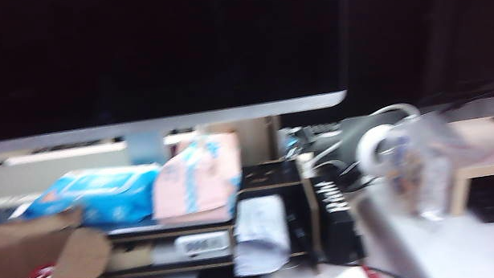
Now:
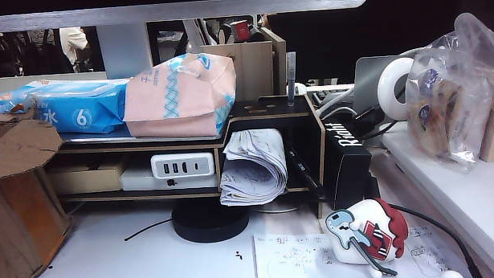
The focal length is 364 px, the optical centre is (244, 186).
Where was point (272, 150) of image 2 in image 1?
[276, 227]
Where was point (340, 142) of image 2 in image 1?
[328, 207]
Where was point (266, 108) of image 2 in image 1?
[265, 176]
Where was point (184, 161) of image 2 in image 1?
[203, 240]
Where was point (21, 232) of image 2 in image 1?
out of view
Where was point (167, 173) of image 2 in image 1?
[190, 250]
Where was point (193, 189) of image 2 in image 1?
[212, 259]
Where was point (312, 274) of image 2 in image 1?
out of view
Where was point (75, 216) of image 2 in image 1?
out of view
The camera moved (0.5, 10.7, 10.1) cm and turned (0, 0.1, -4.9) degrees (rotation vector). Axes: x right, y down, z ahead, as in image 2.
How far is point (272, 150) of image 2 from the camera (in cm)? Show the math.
In image 1: (276, 227)
Lens distortion: small
Corrected for the turn = (276, 227) rotated by (0, -0.1, 4.9) degrees = (272, 230)
Shift in y = 230 - 150 = 80 px
Pixels from centre = 230 - 186 = 44 px
Depth = (focal length × move down - pixels from centre × move ahead) / shift = (364 × 10.7 - 44 × 10.1) / 80 = (3894.8 - 444.4) / 80 = 3450.4 / 80 = 43.1 cm
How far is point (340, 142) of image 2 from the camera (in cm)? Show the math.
In image 1: (328, 207)
Lens distortion: small
Corrected for the turn = (328, 207) rotated by (0, -0.1, 4.9) degrees = (325, 214)
Shift in y = 214 - 142 = 72 px
Pixels from centre = 214 - 186 = 28 px
Depth = (focal length × move down - pixels from centre × move ahead) / shift = (364 × 10.7 - 28 × 10.1) / 72 = (3894.8 - 282.8) / 72 = 3612 / 72 = 50.2 cm
